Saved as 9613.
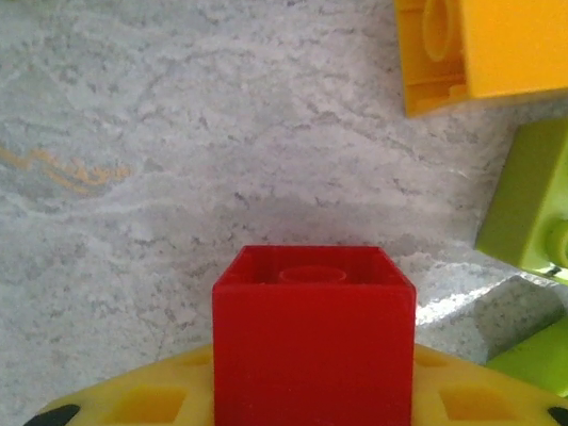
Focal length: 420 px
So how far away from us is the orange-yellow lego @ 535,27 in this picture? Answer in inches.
2.4 in
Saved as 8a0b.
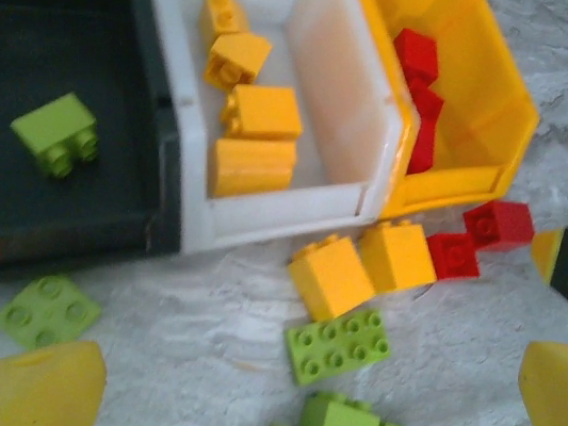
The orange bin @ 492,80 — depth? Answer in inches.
11.6 in
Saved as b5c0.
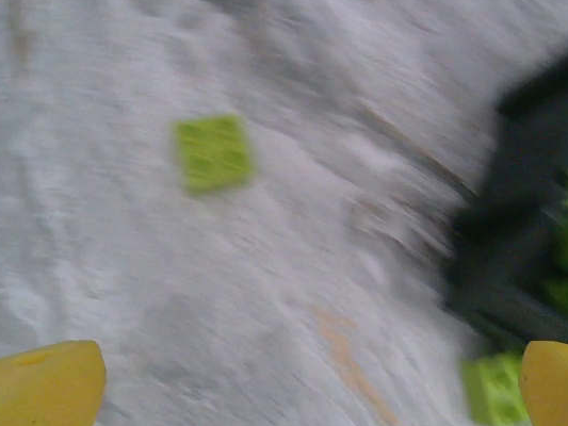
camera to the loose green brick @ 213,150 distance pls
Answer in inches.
7.6 in
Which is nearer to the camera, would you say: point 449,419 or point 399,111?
Point 449,419
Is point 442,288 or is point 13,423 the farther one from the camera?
Point 442,288
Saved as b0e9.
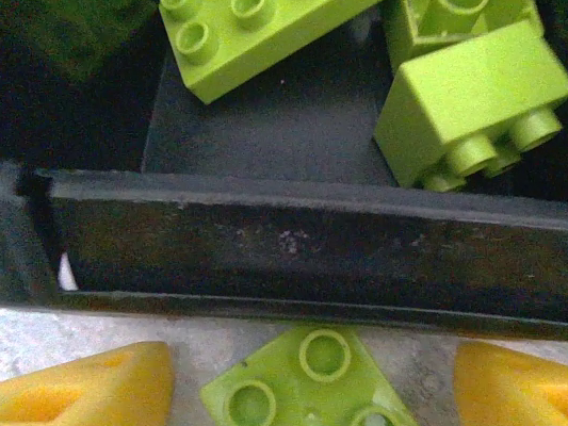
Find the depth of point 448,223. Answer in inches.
2.4 in
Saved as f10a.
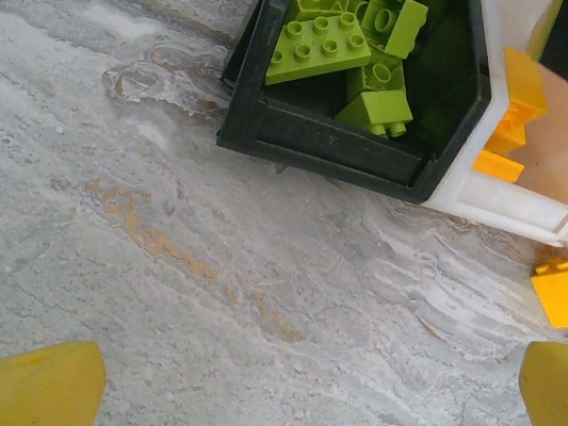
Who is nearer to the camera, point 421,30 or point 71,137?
Point 71,137
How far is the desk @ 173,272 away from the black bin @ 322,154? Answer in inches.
3.6 in
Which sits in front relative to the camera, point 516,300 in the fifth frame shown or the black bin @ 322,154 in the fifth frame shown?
The black bin @ 322,154 in the fifth frame shown
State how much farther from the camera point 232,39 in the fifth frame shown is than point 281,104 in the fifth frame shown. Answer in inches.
2.2 in
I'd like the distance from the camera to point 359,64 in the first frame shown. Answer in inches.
3.6 in
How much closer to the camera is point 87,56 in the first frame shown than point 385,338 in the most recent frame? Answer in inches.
5.5 in
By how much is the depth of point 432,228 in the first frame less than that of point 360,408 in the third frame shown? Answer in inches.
4.1 in
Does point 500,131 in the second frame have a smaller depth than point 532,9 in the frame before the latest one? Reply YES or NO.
NO
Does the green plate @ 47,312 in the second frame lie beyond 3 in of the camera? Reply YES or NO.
YES
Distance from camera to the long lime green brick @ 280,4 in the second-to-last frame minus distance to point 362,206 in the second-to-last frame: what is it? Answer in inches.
1.4 in
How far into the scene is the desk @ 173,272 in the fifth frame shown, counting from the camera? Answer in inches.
7.7 in
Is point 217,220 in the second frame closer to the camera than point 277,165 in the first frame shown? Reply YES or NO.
NO
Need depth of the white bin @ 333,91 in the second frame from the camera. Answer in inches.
10.7 in
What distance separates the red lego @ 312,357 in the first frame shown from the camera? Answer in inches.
2.4 in
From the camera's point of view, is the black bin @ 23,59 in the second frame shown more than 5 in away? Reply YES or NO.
YES
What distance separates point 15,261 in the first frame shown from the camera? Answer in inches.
3.8 in
